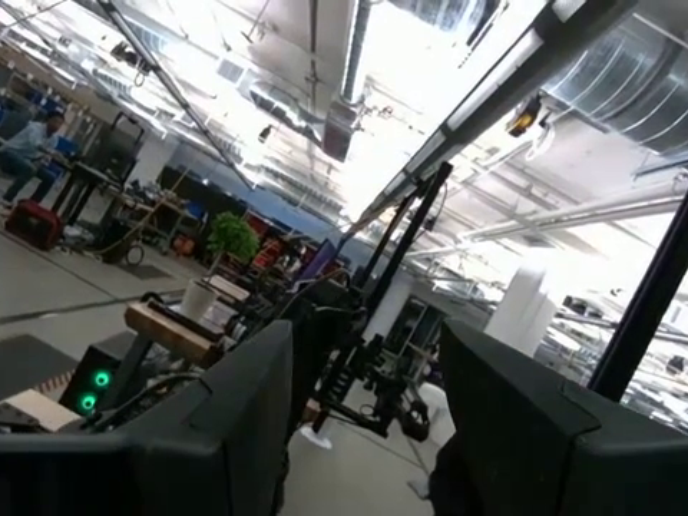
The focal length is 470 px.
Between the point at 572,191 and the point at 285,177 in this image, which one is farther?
the point at 285,177

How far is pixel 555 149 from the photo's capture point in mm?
3608

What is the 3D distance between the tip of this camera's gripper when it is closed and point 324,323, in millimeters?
459

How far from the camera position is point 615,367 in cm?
64.6

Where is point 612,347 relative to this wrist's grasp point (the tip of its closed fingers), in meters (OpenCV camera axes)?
(0.370, 0.106, 0.547)

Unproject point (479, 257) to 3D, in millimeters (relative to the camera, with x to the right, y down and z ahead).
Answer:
(1606, -8, 5568)

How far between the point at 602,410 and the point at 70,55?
6736 mm

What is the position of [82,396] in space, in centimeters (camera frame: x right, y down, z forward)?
(-115.9, 61.3, 200.0)

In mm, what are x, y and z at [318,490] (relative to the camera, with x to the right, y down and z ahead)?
(-169, 1555, 3066)

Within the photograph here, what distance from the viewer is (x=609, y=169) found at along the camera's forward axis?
11.457 feet

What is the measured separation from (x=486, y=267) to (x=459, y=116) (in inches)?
132.32

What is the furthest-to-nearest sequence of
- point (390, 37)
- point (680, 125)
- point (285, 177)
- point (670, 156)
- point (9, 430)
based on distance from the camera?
point (285, 177), point (390, 37), point (670, 156), point (680, 125), point (9, 430)

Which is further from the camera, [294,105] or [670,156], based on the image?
[294,105]

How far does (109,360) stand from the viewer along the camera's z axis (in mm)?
2037

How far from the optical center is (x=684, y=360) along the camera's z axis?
4.79 metres

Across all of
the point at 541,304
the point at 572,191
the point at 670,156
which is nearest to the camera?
the point at 670,156

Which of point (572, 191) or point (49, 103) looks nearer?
point (572, 191)

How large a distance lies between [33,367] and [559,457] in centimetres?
316.2

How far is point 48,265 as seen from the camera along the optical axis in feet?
14.52

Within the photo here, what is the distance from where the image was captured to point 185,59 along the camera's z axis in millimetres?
5318

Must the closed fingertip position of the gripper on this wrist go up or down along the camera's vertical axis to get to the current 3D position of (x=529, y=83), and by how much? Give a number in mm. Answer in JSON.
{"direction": "up", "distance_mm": 717}

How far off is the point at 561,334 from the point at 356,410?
4362mm

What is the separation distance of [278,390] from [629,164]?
12.634ft

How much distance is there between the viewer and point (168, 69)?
5.37 meters

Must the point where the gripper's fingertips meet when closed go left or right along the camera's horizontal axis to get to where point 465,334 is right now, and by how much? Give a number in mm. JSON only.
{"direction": "right", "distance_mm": 18}

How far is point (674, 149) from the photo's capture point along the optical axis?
236.5 cm

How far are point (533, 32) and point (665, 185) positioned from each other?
75.05 inches
